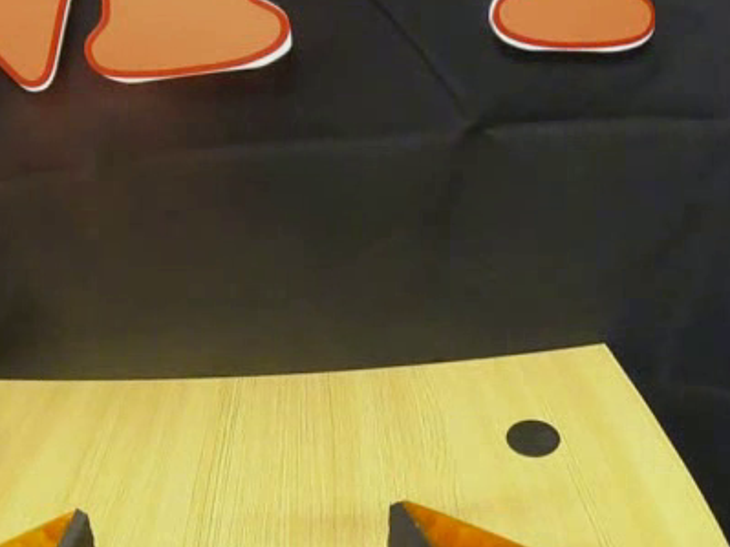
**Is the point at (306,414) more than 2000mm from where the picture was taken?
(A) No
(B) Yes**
A

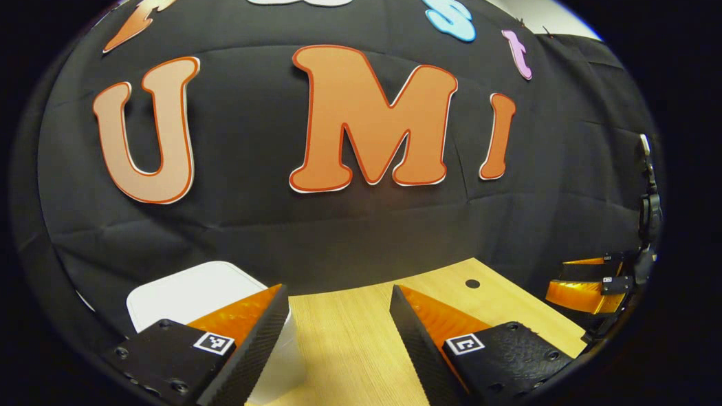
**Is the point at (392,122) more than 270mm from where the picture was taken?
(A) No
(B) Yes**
B

